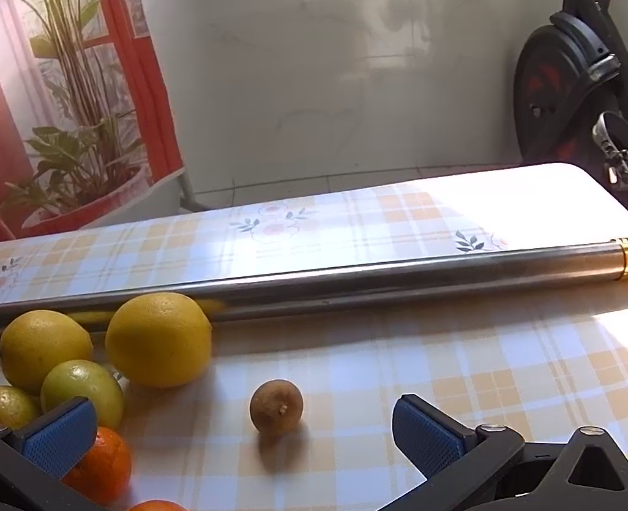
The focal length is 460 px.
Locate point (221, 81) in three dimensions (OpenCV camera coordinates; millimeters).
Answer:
(-252, -503, 1233)

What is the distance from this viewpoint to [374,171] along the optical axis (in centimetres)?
145.4

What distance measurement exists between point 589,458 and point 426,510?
42 mm

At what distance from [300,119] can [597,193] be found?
105.1 centimetres

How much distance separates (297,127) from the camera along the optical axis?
4.422 feet

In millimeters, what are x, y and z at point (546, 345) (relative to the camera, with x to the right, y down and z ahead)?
(145, 51, 252)

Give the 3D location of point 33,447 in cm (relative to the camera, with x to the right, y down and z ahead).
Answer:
(-6.2, 4.3, 8.3)

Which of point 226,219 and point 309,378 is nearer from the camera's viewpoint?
point 309,378

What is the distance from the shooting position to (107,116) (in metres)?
0.957

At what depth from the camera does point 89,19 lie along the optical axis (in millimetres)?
835

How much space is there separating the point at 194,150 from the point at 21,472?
4.464ft

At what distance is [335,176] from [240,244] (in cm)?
111.9

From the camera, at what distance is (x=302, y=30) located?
46.37 inches

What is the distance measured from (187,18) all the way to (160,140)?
372 millimetres

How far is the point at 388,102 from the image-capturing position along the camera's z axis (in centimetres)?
132.4

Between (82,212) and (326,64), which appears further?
(326,64)

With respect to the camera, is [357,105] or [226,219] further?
[357,105]

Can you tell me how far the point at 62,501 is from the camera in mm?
56

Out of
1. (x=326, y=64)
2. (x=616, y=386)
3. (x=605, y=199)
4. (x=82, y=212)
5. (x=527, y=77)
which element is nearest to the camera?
(x=616, y=386)

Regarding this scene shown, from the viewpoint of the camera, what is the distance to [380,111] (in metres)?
1.343

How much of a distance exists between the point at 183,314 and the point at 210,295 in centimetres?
4.4

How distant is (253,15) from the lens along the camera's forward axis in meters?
1.137

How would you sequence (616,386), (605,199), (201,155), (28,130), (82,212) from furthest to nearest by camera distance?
(201,155)
(82,212)
(28,130)
(605,199)
(616,386)
